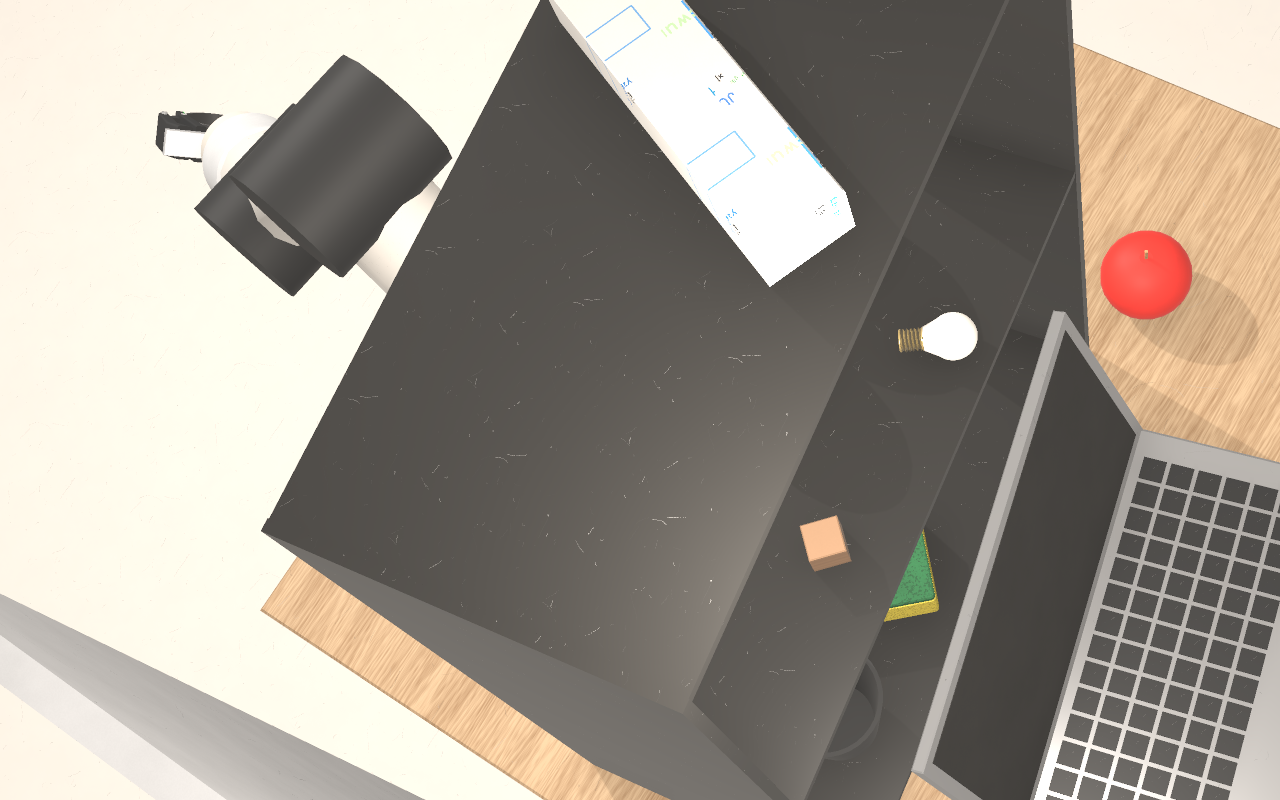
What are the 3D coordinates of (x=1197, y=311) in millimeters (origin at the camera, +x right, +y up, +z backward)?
(404, 64, -1365)

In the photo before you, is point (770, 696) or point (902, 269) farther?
point (902, 269)

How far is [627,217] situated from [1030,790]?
1.934ft

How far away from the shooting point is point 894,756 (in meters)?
1.296

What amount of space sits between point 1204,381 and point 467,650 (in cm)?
65.5

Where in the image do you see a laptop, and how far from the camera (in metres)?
(1113, 612), 1.289 metres

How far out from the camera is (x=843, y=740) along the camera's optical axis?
51.34 inches

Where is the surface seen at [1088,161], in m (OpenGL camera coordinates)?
(0.340, 0.181, -1.428)

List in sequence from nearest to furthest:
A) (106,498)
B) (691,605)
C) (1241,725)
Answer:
(691,605) < (1241,725) < (106,498)

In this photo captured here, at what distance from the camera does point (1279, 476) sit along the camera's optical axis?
1.297 meters

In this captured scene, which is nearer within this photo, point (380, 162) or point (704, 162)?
point (704, 162)

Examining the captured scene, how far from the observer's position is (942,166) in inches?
44.63

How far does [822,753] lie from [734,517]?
286 mm

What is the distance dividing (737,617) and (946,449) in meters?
0.152

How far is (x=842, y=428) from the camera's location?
1089 mm

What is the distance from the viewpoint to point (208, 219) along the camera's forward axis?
4.210 ft

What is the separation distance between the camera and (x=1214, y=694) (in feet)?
4.118

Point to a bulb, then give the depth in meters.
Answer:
[942, 337], 1.067 meters

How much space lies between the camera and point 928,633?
1.321 m
